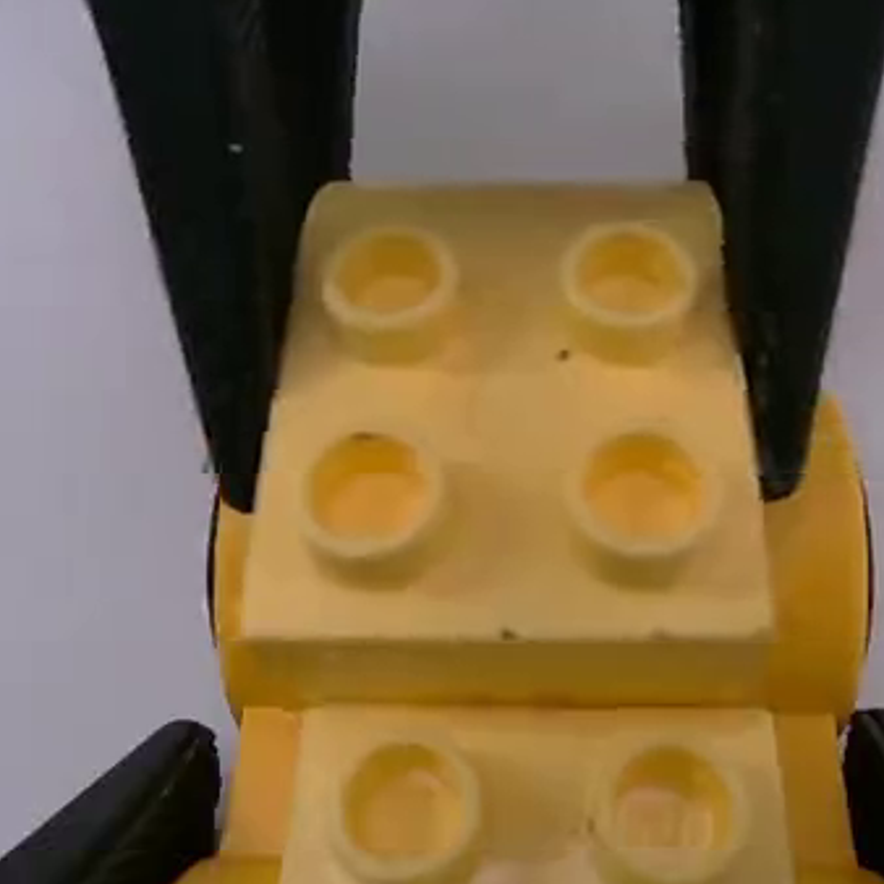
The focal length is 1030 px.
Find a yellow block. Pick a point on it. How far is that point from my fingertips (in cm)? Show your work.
Where the fingertips would meet: at (544, 777), depth ≈ 9.5 cm
Yellow block: at (508, 500), depth ≈ 6.6 cm
Ahead = object depth - fingertip depth = 6.6 - 9.5 = -2.9 cm
Right of the fingertips ≈ -0.2 cm
Down from the fingertips ≈ -2.8 cm
Straight-line distance = √(ahead² + right² + down²) = √((-2.9)² + (-0.2)² + (-2.8)²) = 4.0 cm
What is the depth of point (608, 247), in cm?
7.4
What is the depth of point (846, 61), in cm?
6.3
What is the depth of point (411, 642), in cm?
6.2
